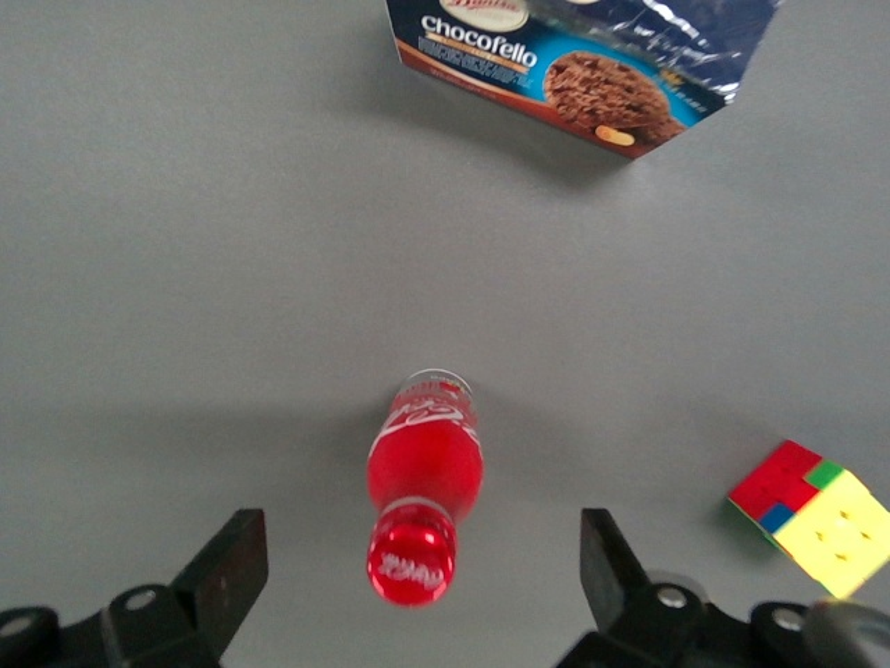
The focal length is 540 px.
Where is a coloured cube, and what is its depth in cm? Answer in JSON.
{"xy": [814, 518], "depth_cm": 30.0}
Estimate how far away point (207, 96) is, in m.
0.324
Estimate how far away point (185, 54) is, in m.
0.321
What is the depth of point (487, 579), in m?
0.362
